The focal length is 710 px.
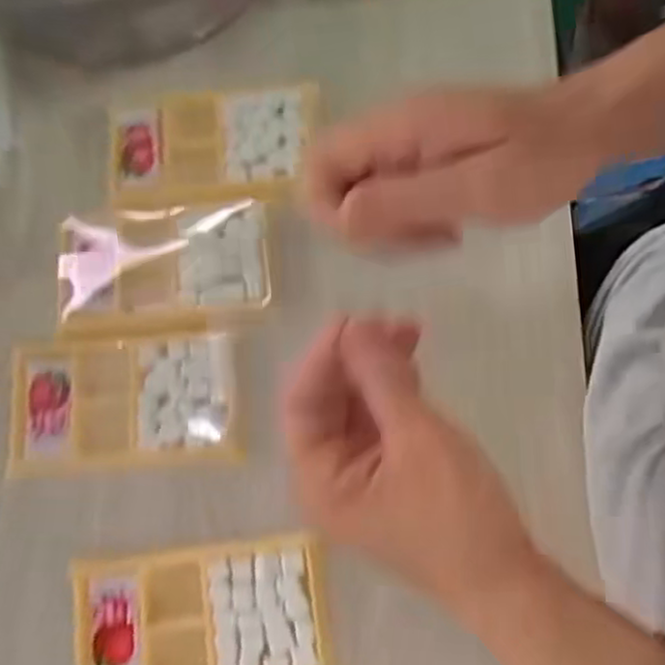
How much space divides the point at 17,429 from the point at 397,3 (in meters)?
0.367

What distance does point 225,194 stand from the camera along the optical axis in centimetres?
44.3

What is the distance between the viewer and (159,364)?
41.3cm

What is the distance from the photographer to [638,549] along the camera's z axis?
0.337 m

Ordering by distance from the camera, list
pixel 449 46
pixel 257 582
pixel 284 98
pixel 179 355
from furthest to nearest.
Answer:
pixel 449 46, pixel 284 98, pixel 179 355, pixel 257 582

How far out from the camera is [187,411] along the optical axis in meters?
0.403

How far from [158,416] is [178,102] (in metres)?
0.202

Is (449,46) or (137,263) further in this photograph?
(449,46)

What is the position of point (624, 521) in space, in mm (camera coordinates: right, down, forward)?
(142, 92, 346)

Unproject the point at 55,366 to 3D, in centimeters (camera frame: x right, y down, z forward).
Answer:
(-16.3, 2.0, 41.7)

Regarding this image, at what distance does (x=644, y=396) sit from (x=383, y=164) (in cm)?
19.4

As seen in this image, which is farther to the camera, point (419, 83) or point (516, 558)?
point (419, 83)

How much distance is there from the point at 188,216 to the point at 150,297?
5.6cm

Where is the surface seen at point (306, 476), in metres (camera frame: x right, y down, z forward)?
(-0.010, 0.053, 0.264)

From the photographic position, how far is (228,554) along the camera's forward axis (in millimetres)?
384

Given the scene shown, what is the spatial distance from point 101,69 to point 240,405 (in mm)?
250

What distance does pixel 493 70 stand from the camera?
0.506 metres

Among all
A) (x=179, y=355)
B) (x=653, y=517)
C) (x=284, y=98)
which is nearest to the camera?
(x=653, y=517)

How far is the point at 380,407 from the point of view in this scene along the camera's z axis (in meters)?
0.258

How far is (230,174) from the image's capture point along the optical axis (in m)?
0.446

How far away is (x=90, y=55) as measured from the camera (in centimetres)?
46.6

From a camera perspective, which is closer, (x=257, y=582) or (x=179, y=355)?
(x=257, y=582)

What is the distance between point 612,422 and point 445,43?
0.294 meters
